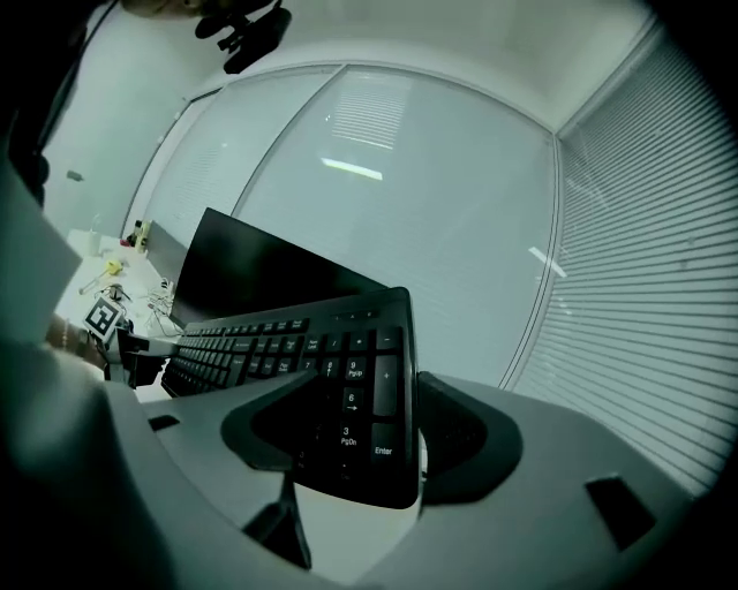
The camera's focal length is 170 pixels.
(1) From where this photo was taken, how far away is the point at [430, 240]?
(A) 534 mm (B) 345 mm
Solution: (A) 534 mm
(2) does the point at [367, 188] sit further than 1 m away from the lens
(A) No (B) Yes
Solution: (A) No
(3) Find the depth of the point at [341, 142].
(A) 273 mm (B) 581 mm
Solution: (B) 581 mm
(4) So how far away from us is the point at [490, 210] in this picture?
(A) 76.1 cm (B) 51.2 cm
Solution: (B) 51.2 cm
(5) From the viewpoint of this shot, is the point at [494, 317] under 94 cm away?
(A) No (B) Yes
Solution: (B) Yes
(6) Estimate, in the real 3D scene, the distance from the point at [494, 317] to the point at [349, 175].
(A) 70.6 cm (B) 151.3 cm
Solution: (A) 70.6 cm
